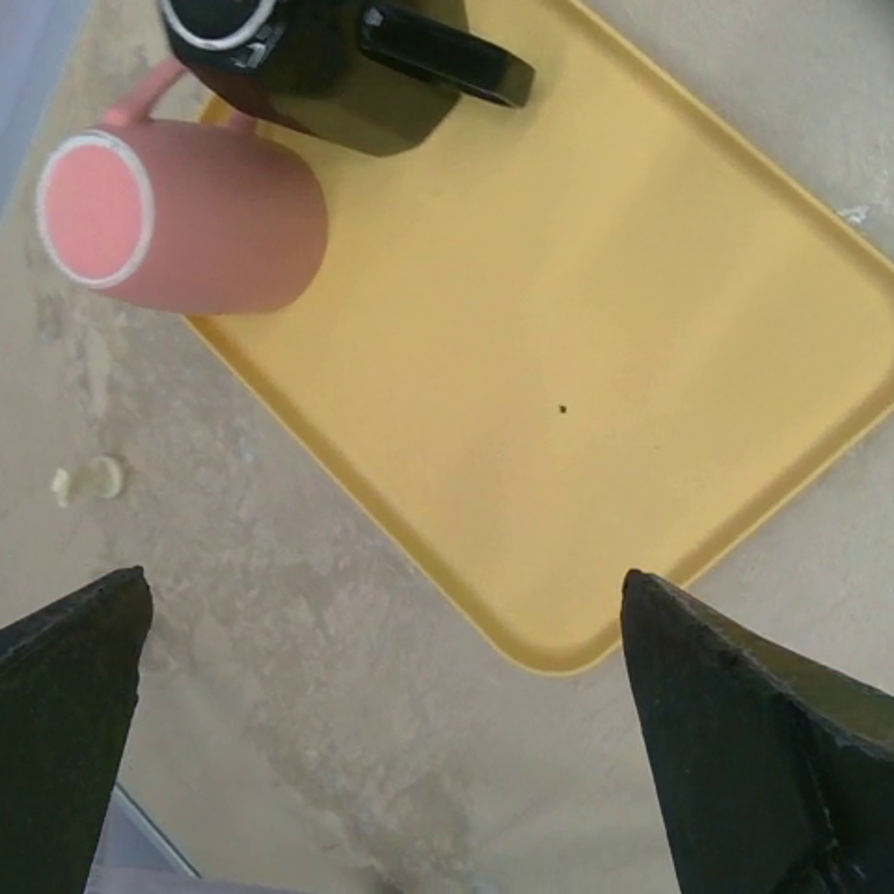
If y counts upward from the bottom of the image, does min(y of the black handle at (423, 47), y of the pink mug at (181, 205)) equal the y of the black handle at (423, 47)?
no
If a robot mixed up left and right and fetched what it thought was the right one of the pink mug at (181, 205) and the black handle at (423, 47) in this image, which would it bring, the pink mug at (181, 205) or the black handle at (423, 47)?
the pink mug
Suppose a bug flipped the camera feed horizontally. Would the pink mug at (181, 205) then show up to the left or right of the black handle at (423, 47)?
right
In top-left-origin pixel coordinates, would checking whether the y of the pink mug at (181, 205) exceeds the y of the black handle at (423, 47) return true?
yes
